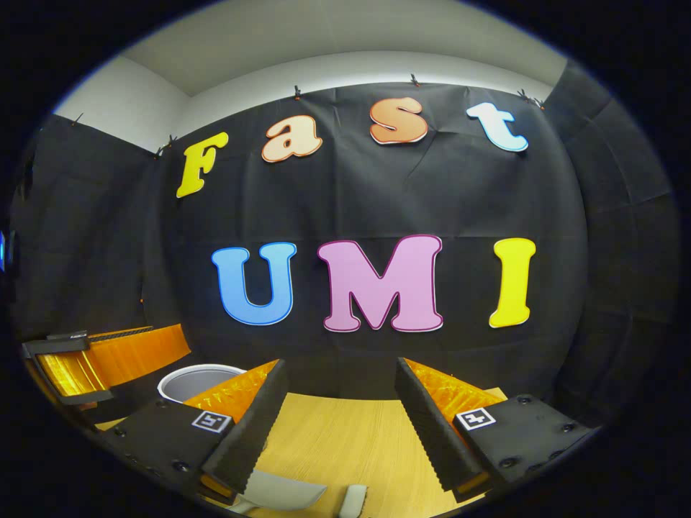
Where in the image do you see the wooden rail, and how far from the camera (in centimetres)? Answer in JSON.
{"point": null, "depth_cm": null}
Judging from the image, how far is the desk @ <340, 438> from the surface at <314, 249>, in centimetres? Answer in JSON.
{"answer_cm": 59.2}
